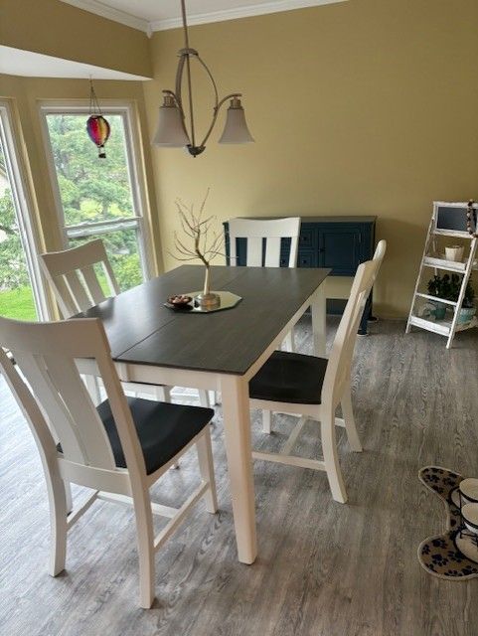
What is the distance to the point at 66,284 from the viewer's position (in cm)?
227

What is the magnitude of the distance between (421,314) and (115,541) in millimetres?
2878

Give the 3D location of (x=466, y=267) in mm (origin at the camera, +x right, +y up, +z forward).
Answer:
(1573, 347, 3295)

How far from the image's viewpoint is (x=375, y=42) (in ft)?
11.5

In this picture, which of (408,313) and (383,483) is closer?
(383,483)

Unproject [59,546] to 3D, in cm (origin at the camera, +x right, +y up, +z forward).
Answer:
(-64, -81, 170)

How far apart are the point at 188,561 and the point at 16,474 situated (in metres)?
1.06

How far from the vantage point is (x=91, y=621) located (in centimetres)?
153

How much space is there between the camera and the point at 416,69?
347cm

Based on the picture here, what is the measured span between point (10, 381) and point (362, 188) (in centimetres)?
320

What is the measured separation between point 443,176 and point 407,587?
119 inches

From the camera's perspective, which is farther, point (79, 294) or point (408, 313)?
point (408, 313)

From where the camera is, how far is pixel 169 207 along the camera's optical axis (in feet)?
14.9

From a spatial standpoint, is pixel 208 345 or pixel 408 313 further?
pixel 408 313

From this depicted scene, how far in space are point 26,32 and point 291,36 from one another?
78.2 inches

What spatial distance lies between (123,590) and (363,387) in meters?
1.80

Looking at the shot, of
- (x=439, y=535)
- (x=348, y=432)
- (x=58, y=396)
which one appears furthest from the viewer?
(x=348, y=432)

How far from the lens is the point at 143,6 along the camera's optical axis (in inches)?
137

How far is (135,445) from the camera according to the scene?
4.66 ft

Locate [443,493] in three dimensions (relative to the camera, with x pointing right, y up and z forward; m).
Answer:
(0.85, -0.73, 1.99)

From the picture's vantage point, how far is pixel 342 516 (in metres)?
1.92

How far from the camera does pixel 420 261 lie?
3871mm

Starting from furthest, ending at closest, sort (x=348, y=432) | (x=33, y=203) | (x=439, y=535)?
1. (x=33, y=203)
2. (x=348, y=432)
3. (x=439, y=535)
